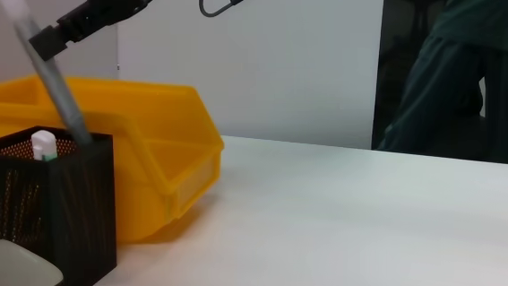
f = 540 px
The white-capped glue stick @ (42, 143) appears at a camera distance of 0.36m.
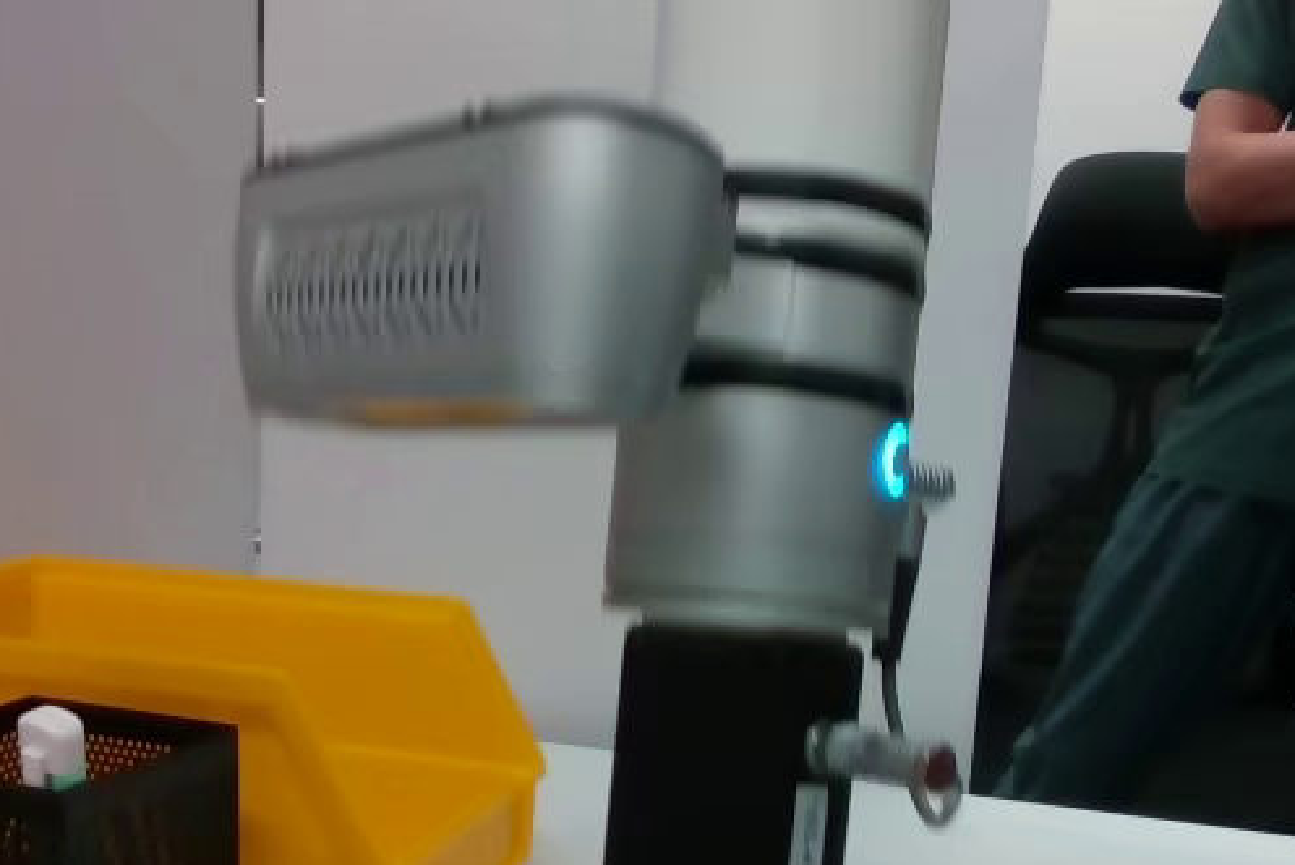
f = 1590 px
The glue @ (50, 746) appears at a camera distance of 0.38m.
